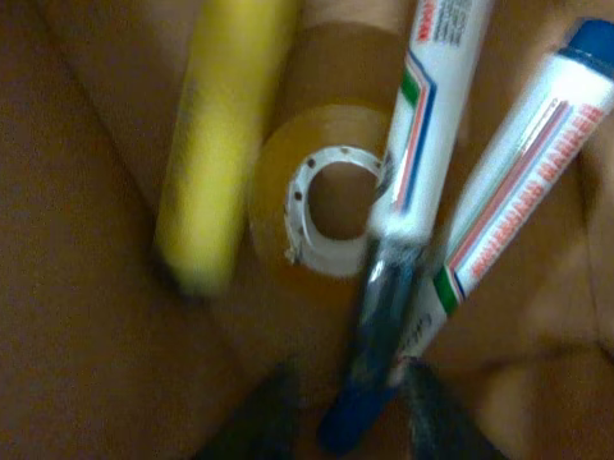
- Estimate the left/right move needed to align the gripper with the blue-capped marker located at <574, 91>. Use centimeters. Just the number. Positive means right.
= 4.5
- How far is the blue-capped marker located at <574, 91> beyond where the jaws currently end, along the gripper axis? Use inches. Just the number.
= 0.6
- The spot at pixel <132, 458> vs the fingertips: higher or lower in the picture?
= lower
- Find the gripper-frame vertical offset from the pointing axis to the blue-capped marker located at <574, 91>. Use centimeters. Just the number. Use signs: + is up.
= 6.2
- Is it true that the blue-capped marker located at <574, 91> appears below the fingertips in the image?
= no
